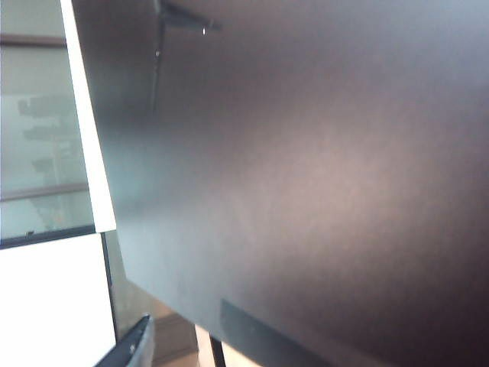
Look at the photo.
(1) left/right distance from the fingertips to the lid at (305, 168)
Answer in cm. Number only. Use signs: + is right.
Solution: 1.9
(2) Homework: in the wrist camera image, how far above or below the gripper axis is the lid at (305, 168)? Answer in cm. Number only. Use signs: + is down.
Solution: -5.3
